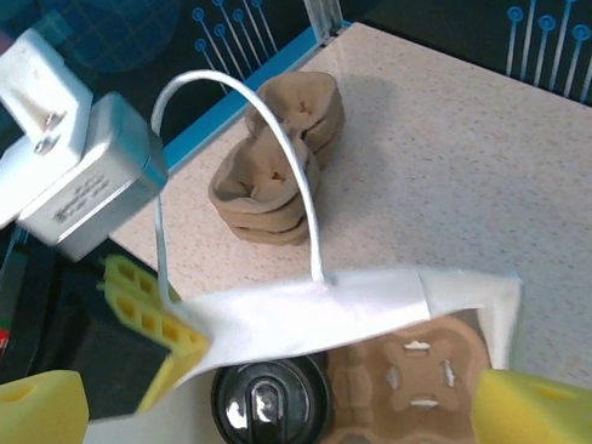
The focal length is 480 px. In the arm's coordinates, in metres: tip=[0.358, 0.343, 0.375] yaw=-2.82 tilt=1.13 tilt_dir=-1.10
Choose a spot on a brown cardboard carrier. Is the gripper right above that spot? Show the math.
Brown cardboard carrier: pixel (411, 390)
Spot straight below the gripper: below the picture
Error right in the picture ≈ 0.017 m
Error up in the picture ≈ 0.093 m
Picture right, in the arm's axes = (cos(yaw), sin(yaw)) = (cos(-2.82), sin(-2.82)) = (-0.949, -0.316)
Picture up, in the arm's axes = (-sin(yaw), cos(yaw)) = (0.316, -0.949)
Move = error right · picture right + error up · picture up = 0.017 · (-0.949, -0.316) + 0.093 · (0.316, -0.949) = (0.013, -0.094) m
New position = tip + move = (0.358, 0.343) + (0.013, -0.094) = (0.371, 0.249) m
Length of the move = √(0.013² + (-0.094)²) = 0.095 m
Lined up (within 0.02 m)? 0.095 ≥ 0.02, so no
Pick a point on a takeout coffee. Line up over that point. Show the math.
Takeout coffee: pixel (269, 407)
Spot straight below the gripper: below the picture
Error right in the picture ≈ -0.078 m
Error up in the picture ≈ 0.065 m
Picture right, in the arm's axes = (cos(yaw), sin(yaw)) = (cos(-2.82), sin(-2.82)) = (-0.949, -0.316)
Picture up, in the arm's axes = (-sin(yaw), cos(yaw)) = (0.316, -0.949)
Move = error right · picture right + error up · picture up = -0.078 · (-0.949, -0.316) + 0.065 · (0.316, -0.949) = (0.095, -0.037) m
New position = tip + move = (0.358, 0.343) + (0.095, -0.037) = (0.453, 0.306) m
Length of the move = √(0.095² + (-0.037)²) = 0.102 m
Lined up to begin with (within 0.02 m)? 0.102 ≥ 0.02, so no
